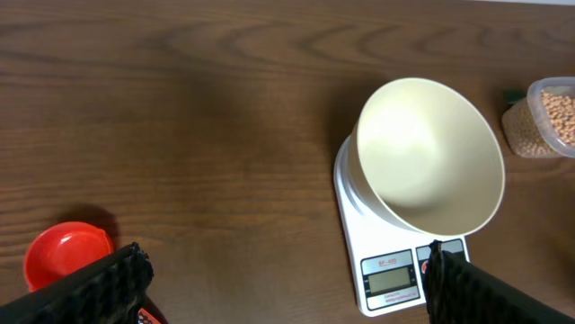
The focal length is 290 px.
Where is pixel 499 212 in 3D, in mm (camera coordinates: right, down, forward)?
(297, 71, 408)

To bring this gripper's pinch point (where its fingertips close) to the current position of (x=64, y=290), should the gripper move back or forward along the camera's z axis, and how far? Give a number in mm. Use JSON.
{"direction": "back", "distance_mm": 32}

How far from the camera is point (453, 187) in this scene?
0.333 meters

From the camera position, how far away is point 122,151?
1.057 feet

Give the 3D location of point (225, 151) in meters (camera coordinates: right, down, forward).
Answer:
(-0.076, -0.013, 0.348)

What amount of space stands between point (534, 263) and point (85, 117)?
598 mm

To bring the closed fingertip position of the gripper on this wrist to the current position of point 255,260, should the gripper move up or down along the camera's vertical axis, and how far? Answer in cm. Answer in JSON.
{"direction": "down", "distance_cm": 7.3}

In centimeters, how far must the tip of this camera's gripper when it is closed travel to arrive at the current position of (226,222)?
24.1

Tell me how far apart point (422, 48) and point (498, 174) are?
0.879 feet

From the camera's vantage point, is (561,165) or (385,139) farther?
(561,165)

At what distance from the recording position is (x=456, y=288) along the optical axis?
81mm

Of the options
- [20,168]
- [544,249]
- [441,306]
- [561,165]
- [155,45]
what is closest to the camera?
[441,306]

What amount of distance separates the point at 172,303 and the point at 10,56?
1.081 ft

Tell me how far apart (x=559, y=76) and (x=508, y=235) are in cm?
35.2

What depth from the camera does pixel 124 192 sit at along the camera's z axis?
0.310m

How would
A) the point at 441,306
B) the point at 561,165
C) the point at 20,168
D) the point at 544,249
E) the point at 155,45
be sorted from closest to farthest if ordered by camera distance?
the point at 441,306 → the point at 20,168 → the point at 155,45 → the point at 544,249 → the point at 561,165

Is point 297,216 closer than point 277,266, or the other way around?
point 277,266

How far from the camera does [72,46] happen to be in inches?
13.64

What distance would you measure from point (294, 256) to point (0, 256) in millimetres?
281

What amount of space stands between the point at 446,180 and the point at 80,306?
14.23 inches

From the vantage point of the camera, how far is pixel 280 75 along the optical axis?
0.399m

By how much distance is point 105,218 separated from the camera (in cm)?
29.8

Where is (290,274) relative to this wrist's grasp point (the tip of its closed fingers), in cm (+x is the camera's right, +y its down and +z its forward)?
(0.2, 8.9, 22.6)

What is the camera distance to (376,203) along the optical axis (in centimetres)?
26.7

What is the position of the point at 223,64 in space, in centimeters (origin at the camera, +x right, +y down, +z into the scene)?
(-8.8, -12.9, 38.4)

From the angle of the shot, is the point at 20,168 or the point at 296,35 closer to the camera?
the point at 20,168

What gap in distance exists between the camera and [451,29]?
1.662 ft
